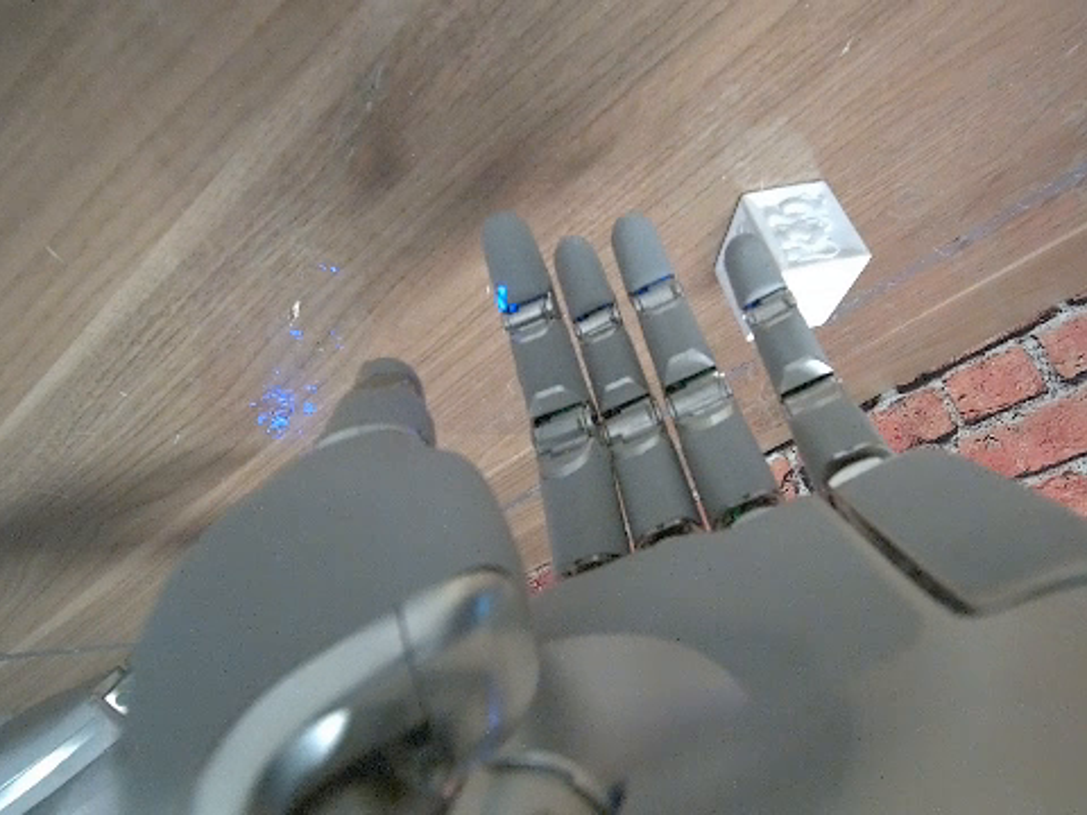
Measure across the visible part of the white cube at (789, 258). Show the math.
Physical span ≈ 7.5 cm
Opposite edges: (757, 194), (821, 321)
Apparent span = √((821 − 757)² + (321 − 194)²) = 142 px
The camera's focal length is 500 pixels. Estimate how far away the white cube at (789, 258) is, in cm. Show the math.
Depth = focal length × physical span ÷ apparent span = 500 × 7.5 ÷ 142 = 26.4 cm
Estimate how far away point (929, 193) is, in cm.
32.1
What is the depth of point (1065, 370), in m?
0.560
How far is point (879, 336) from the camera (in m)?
0.481
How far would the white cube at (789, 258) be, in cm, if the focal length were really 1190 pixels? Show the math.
Depth = focal length × physical span ÷ apparent span = 1190 × 7.5 ÷ 142 = 62.9 cm
